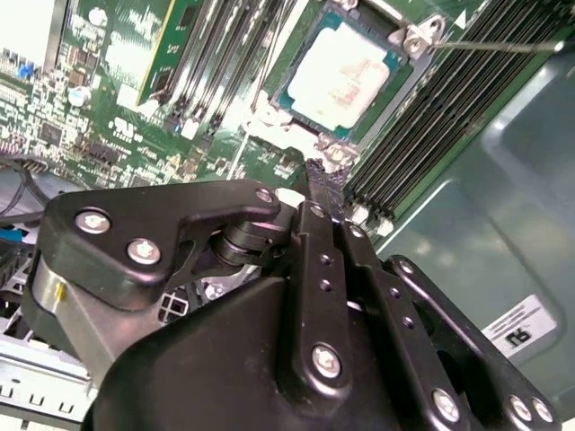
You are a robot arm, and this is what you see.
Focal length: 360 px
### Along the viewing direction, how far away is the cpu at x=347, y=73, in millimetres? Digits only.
184

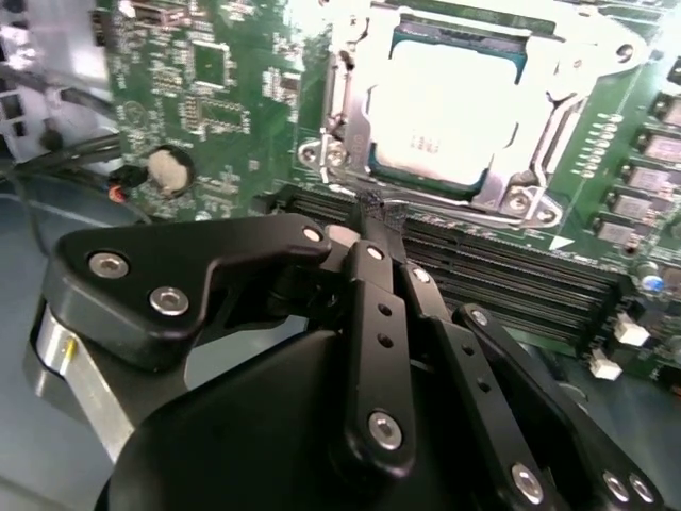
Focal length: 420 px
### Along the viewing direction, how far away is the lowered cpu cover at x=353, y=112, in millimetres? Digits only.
150

